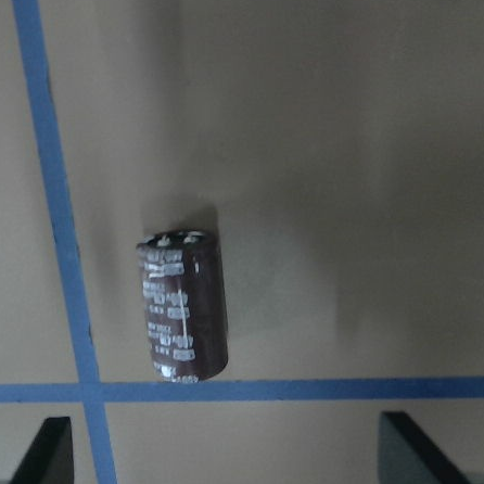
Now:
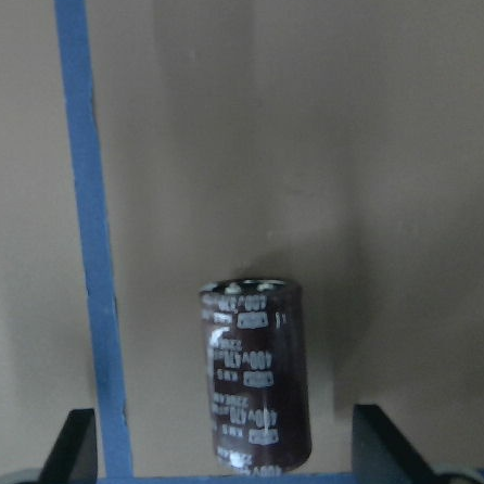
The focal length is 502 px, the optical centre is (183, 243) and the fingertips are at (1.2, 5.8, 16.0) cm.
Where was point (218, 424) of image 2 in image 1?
[153, 345]
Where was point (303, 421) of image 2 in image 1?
[214, 343]
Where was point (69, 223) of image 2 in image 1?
[37, 184]
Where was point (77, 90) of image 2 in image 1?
[35, 70]
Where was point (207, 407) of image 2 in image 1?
[145, 332]
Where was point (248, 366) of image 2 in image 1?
[170, 303]
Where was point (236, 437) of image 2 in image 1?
[164, 355]
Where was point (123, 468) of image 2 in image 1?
[91, 375]
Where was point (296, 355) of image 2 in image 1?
[211, 293]
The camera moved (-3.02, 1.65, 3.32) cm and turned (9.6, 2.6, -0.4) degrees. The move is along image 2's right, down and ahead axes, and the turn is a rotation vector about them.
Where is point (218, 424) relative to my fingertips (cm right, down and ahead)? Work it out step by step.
In image 1: (153, 345)
Lens distortion: small
With the camera's turn undone = (153, 345) rotated by (-9.6, -2.6, 0.4) degrees = (127, 437)
Disparity in x = 127 - 218 = -91 px
Pixels from centre = 127 - 183 = -56 px
Depth = (focal length × move right - pixels from centre × move ahead) / disparity = (502 × (-3.02) - (-56) × 3.32) / (-91) = (-1516.04 - (-185.92)) / (-91) = -1330.12 / (-91) = 14.6 cm
Right of the camera = (x - centre x) × depth / focal length = (218 - 183) × 14.6 / 502 = 1.0 cm
Down from the camera = (y - centre y) × depth / focal length = (424 - 243) × 14.6 / 502 = 5.3 cm
Offset = (right, down, depth) - fingertips = (1.0, 5.3, 14.6) - (1.2, 5.8, 16.0) = (-0.2, -0.5, -1.4) cm
Between the fingers? yes
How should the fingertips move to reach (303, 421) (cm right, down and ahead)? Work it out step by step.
In image 1: (214, 343)
Lens distortion: small
With the camera's turn undone = (214, 343) rotated by (-9.6, -2.6, 0.4) degrees = (191, 434)
Disparity in x = 191 - 303 = -112 px
Pixels from centre = 191 - 183 = 8 px
Depth = (focal length × move right - pixels from centre × move ahead) / disparity = (502 × (-3.02) - 8 × 3.32) / (-112) = (-1516.04 - 26.56) / (-112) = -1542.6 / (-112) = 13.8 cm
Right of the camera = (x - centre x) × depth / focal length = (303 - 183) × 13.8 / 502 = 3.3 cm
Down from the camera = (y - centre y) × depth / focal length = (421 - 243) × 13.8 / 502 = 4.9 cm
Offset = (right, down, depth) - fingertips = (3.3, 4.9, 13.8) - (1.2, 5.8, 16.0) = (2.1, -0.9, -2.2) cm
Between the fingers? maybe
